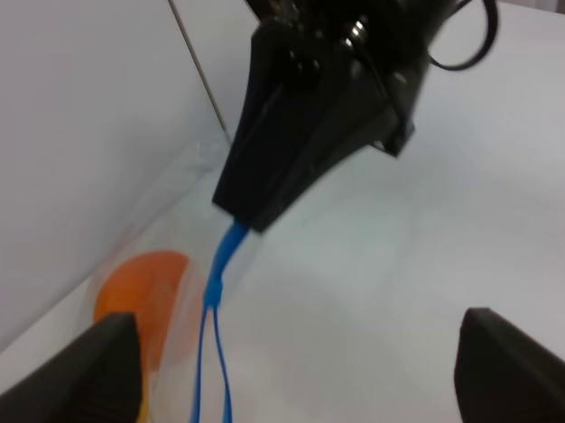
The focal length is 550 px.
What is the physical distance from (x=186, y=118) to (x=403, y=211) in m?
0.23

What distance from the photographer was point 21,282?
1.536 ft

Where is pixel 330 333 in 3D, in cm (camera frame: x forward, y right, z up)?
(40.4, 3.6, -9.0)

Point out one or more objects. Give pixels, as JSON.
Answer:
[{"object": "orange", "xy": [139, 289]}, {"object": "zipper strip", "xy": [215, 304]}]

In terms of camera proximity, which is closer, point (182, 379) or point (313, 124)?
point (313, 124)

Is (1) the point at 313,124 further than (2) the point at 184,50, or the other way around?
(2) the point at 184,50

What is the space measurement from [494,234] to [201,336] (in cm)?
24.0

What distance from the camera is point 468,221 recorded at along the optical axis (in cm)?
43.5

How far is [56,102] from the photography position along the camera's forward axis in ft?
1.40

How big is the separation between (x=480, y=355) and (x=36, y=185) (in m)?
0.41

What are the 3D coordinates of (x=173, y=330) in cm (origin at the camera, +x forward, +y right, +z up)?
(44.2, -8.8, -9.6)

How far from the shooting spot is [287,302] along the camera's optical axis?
432 millimetres

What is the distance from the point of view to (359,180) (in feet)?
1.63

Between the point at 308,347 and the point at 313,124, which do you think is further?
the point at 308,347

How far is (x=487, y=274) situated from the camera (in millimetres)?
400

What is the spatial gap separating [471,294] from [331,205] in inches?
5.76

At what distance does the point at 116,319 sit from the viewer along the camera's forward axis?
4.48 inches

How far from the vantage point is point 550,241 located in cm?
40.4
